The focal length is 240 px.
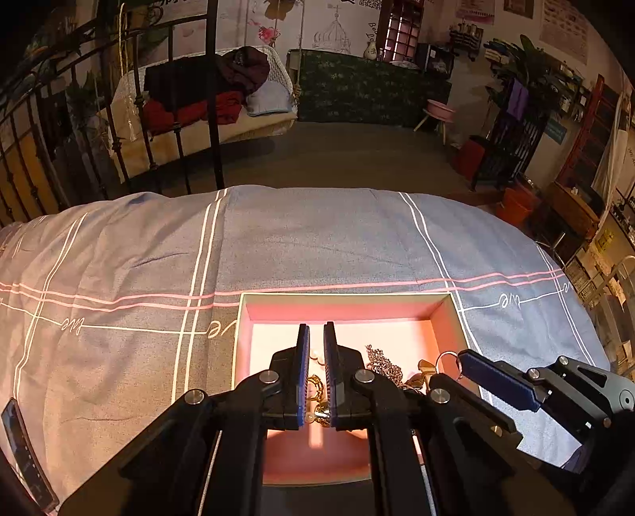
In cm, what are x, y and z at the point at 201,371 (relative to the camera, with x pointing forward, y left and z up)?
(19.8, 10.9, -9.8)

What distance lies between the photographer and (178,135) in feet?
2.005

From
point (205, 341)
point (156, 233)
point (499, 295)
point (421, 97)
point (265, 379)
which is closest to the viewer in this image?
point (265, 379)

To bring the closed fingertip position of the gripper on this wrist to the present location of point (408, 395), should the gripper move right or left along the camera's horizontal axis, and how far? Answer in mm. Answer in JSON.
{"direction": "right", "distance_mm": 31}

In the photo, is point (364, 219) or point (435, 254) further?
point (364, 219)

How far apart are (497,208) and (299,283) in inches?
80.62

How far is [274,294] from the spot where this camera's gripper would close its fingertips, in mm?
75

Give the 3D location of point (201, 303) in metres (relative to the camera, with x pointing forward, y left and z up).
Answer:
(0.246, 0.127, -0.039)

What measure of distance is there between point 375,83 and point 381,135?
60.2 cm

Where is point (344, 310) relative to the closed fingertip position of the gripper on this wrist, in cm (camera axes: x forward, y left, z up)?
(9.2, -2.6, -0.5)

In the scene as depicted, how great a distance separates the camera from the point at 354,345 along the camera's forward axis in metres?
0.224

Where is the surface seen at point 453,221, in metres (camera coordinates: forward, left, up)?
(0.366, -0.234, 0.079)

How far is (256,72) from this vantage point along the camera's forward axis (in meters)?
1.115

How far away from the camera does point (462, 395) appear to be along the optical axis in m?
0.064

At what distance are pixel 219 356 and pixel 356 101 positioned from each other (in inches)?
98.48

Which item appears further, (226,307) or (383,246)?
(383,246)

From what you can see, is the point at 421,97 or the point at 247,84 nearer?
the point at 247,84

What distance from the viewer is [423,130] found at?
233.8cm

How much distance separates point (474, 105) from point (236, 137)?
2.620 metres

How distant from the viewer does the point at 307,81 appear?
5.564 ft

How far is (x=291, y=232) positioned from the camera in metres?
0.314

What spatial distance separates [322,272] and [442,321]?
144 millimetres

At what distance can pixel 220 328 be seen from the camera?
0.226m

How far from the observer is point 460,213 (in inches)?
15.05

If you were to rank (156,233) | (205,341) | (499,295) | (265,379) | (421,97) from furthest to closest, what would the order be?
(421,97), (156,233), (499,295), (205,341), (265,379)

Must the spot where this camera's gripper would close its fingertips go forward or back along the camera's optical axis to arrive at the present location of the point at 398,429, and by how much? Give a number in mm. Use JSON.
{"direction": "back", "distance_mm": 77}

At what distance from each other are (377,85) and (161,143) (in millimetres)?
2056
